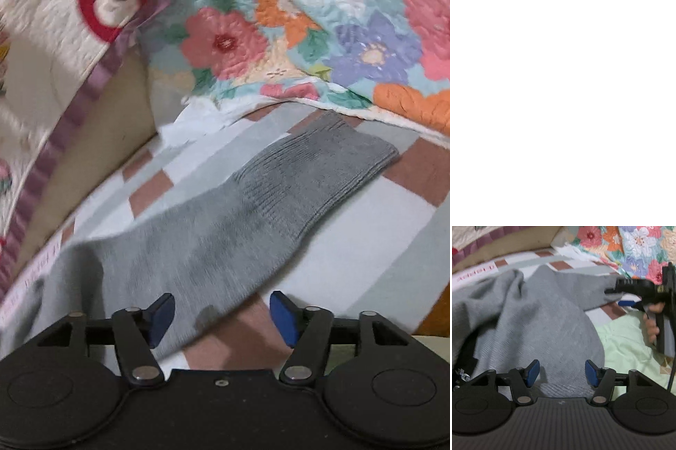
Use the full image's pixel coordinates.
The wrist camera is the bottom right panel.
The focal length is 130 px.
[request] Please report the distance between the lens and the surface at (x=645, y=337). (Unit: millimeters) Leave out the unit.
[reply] 273
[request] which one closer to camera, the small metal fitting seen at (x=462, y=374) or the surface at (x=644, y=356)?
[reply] small metal fitting seen at (x=462, y=374)
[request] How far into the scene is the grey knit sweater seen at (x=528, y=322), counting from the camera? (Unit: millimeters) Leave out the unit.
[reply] 224
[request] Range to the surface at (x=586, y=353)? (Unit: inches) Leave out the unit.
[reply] 8.4
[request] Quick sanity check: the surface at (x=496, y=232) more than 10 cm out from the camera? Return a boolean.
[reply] true
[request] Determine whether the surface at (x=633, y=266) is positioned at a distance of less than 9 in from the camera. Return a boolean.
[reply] false
